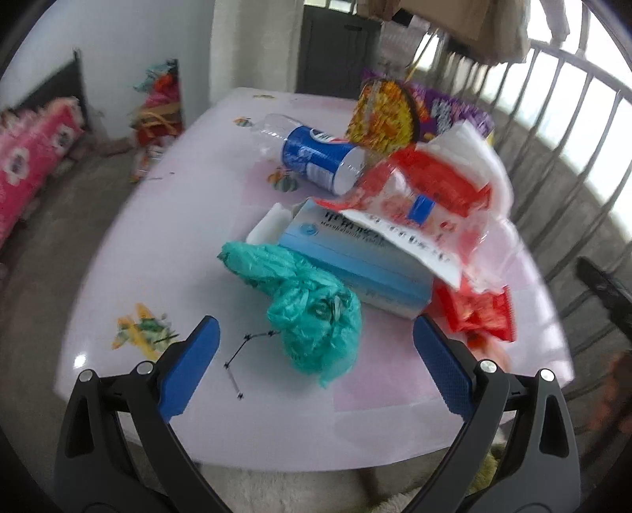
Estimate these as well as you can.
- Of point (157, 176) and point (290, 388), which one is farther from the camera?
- Point (157, 176).
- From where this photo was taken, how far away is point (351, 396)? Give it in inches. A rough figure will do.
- Roughly 6 inches.
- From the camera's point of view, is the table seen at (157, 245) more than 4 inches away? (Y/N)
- Y.
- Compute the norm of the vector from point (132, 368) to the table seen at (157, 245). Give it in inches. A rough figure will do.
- Roughly 5 inches.
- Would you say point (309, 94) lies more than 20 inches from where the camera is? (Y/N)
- Y.
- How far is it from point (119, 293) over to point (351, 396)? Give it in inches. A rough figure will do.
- Roughly 8 inches.
